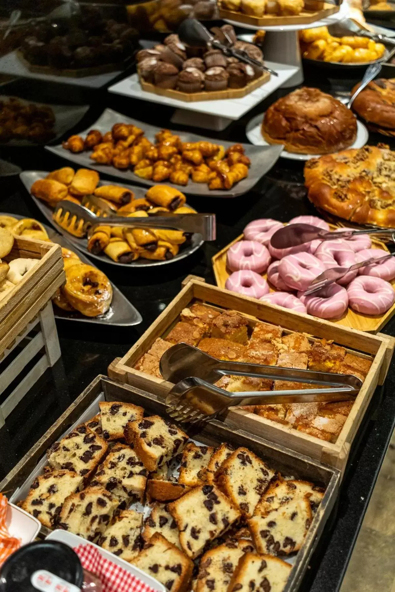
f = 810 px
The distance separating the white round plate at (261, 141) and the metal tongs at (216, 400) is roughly 0.72 metres.
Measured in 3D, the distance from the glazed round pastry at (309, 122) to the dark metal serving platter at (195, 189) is 0.28 metres.
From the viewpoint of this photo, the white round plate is 1.58 metres away.
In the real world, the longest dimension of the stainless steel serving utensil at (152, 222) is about 0.25 metres.
